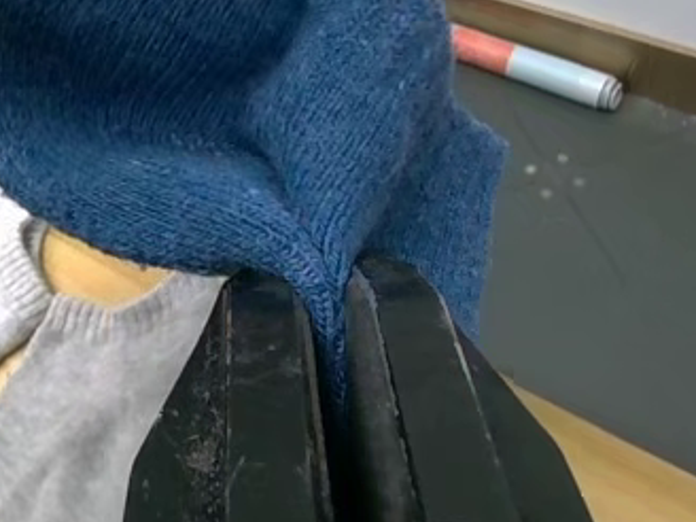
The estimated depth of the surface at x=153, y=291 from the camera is 0.317 metres.
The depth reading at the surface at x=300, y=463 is 0.064 metres.
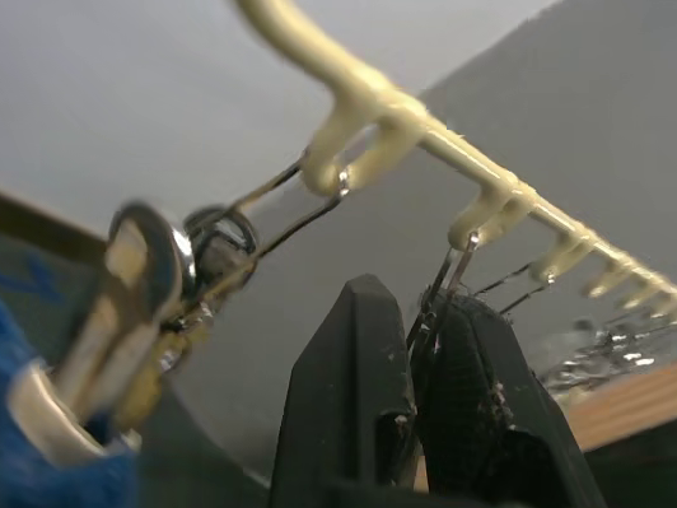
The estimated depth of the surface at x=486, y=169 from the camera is 0.111 metres.
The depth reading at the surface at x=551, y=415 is 0.066 metres.
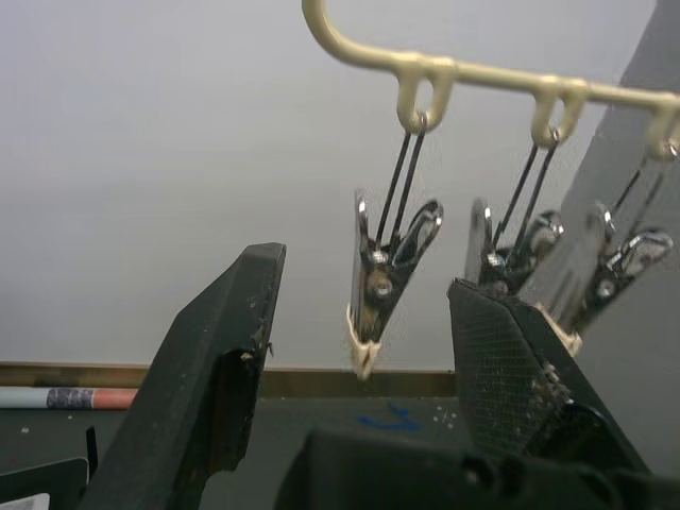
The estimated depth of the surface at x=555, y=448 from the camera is 0.065 metres.
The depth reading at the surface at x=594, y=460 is 0.063 metres.
